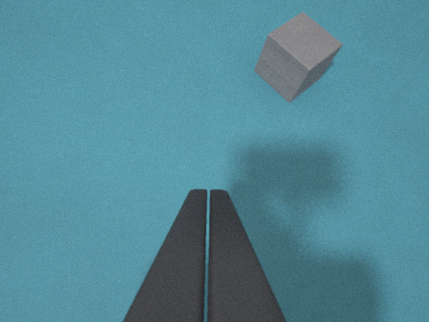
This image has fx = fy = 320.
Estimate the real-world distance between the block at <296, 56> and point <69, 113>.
roughly 160 mm
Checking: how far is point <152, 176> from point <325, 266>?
The distance is about 123 mm.
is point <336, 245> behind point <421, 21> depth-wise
no
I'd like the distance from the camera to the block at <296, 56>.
About 220 mm.
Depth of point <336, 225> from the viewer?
Point <336, 225> sits about 215 mm away.
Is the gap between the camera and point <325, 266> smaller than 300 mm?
yes
